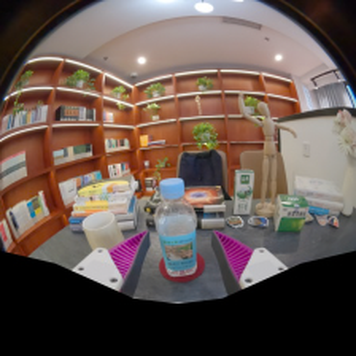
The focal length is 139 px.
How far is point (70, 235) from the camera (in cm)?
29.3
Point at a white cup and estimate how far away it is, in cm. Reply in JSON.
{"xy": [102, 231], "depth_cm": 21.6}
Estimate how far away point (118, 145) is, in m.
2.08
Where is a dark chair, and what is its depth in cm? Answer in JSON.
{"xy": [202, 167], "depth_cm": 96.7}
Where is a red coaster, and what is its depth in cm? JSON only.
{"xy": [200, 266], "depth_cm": 21.9}
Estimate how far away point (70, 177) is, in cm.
127.5
